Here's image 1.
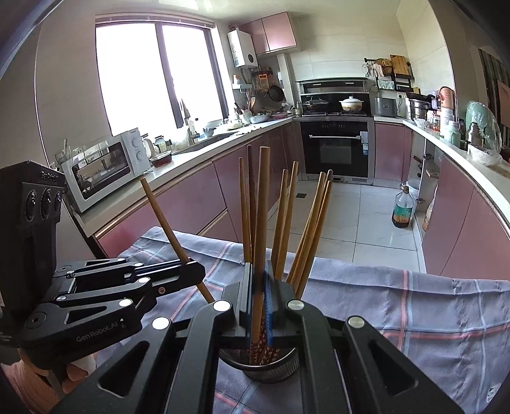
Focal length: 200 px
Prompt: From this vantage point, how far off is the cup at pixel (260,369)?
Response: 12.0 cm

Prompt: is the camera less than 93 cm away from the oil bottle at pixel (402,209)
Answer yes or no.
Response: No

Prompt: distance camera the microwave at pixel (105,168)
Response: 68.6 cm

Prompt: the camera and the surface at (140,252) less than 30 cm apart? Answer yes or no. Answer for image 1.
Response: No

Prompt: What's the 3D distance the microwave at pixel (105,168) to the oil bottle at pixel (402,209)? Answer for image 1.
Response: 194.4 cm

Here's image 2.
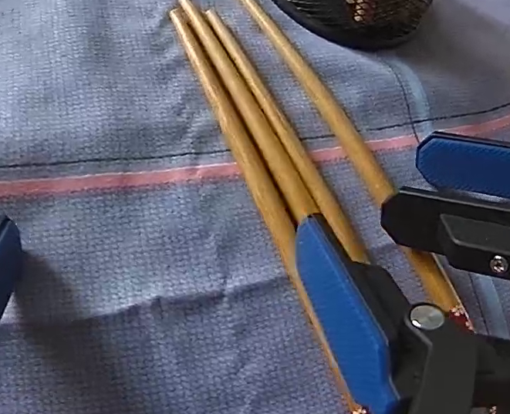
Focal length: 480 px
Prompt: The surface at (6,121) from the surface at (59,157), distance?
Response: 2.1 cm

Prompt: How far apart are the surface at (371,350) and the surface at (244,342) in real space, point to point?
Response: 4.9 cm

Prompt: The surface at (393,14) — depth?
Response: 16.9 cm

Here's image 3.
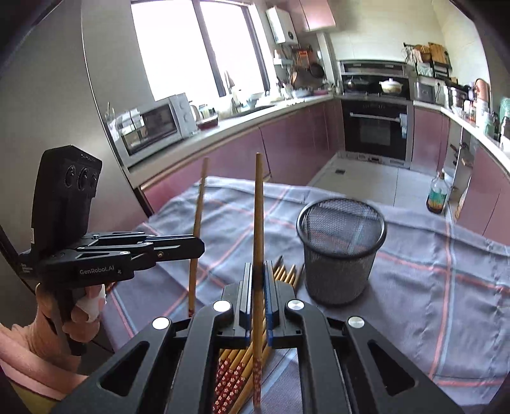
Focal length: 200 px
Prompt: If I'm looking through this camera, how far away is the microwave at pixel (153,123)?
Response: 75.8 cm

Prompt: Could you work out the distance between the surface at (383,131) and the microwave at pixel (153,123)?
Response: 212.9 cm

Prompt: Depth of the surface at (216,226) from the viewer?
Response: 38.0 cm

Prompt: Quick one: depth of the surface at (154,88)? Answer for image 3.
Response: 103.2 cm

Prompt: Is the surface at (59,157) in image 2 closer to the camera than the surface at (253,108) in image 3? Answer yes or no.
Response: Yes

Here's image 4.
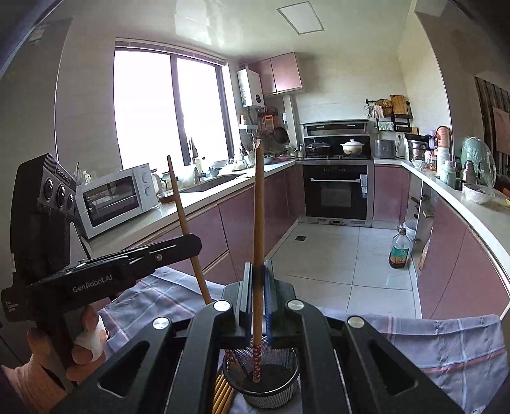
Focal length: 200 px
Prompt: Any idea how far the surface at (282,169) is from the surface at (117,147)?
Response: 148.1 cm

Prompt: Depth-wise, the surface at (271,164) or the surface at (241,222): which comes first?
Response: The surface at (241,222)

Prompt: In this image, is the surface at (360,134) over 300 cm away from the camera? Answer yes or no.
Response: No

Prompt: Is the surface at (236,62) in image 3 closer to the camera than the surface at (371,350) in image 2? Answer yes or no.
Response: No

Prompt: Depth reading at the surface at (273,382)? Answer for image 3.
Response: 14.9 cm

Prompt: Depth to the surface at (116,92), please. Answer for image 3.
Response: 78.3 cm

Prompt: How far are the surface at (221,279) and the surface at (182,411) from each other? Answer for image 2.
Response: 3.8 cm

